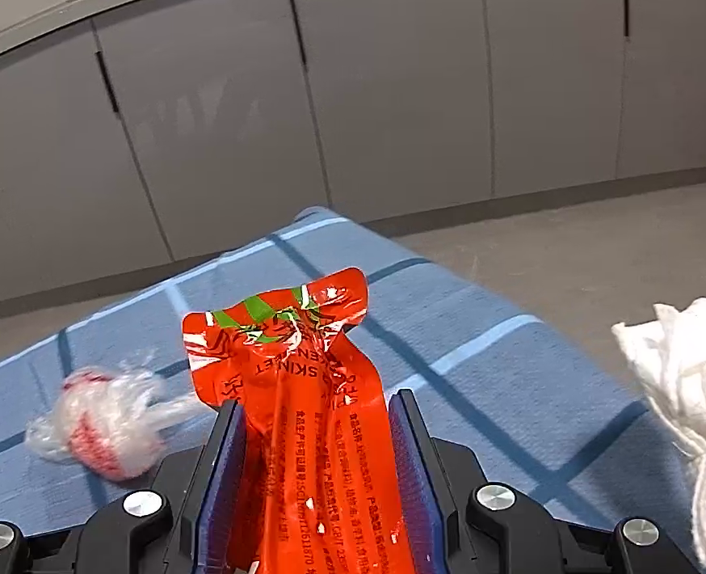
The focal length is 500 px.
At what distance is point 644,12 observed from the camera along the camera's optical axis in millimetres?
980

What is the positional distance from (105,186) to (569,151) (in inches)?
46.40

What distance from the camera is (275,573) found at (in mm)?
83

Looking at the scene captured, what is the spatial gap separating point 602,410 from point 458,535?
0.742 ft

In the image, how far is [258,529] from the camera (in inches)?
3.69

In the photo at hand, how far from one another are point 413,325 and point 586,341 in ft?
2.47

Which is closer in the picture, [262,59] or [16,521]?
[16,521]

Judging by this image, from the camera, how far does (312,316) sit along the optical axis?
160 millimetres

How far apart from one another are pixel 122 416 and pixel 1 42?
3.449ft

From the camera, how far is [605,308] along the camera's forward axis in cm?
100.7

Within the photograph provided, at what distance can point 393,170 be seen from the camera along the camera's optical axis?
1.17 m

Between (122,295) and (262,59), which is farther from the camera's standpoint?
(122,295)

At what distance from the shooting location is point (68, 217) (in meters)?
1.10

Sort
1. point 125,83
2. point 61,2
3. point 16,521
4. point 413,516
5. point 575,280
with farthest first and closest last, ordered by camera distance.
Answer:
point 61,2
point 575,280
point 125,83
point 16,521
point 413,516

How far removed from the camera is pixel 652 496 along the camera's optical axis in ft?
0.68

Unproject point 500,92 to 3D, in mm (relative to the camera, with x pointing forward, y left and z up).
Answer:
(1085, -355, 456)

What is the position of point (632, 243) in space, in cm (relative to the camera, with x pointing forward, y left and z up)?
(116.1, -73.5, 11.1)

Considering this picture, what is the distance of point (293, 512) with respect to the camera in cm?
9.7

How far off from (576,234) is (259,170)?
820mm

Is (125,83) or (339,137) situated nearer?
(125,83)

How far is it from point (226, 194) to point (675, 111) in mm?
1273

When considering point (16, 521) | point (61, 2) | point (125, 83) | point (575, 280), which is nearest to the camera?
point (16, 521)

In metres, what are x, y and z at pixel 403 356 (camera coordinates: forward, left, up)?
(0.315, -0.032, -0.044)
